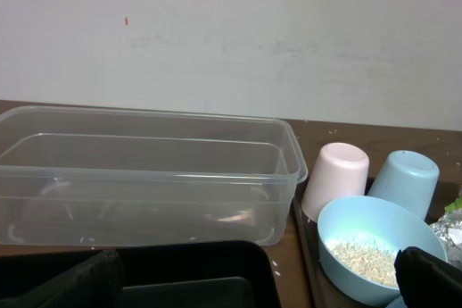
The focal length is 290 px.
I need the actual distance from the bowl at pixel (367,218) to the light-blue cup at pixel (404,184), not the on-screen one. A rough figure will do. About 56 mm, straight-line.
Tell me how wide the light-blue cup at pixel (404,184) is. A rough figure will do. 61 mm or so.
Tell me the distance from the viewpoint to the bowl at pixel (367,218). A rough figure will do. About 326 mm.
